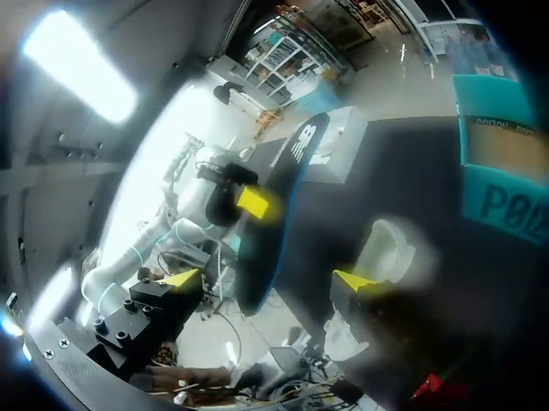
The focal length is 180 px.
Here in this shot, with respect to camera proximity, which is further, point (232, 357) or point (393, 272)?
point (232, 357)

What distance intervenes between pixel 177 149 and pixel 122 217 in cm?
348.4

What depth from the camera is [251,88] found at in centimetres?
425.7

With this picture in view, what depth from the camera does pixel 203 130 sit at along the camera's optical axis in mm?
4057

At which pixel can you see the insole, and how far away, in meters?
(276, 201), 0.190 meters

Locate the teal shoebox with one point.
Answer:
[506, 175]

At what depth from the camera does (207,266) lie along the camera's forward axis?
6.454 ft

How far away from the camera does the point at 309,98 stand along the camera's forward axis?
7.288ft

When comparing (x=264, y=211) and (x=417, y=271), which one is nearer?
(x=264, y=211)

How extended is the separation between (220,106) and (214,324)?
478.0 centimetres

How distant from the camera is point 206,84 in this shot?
377.0 cm

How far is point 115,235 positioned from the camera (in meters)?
3.35

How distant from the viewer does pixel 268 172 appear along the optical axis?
1082mm

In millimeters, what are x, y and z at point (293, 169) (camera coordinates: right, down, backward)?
(26, -40, -185)

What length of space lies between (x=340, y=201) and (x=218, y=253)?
2128 millimetres

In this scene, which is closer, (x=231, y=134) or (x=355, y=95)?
(x=355, y=95)

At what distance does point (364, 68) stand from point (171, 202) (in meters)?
3.83

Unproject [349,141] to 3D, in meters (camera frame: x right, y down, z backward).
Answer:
(0.263, -0.215, -0.522)

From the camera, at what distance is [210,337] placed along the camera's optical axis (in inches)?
77.80
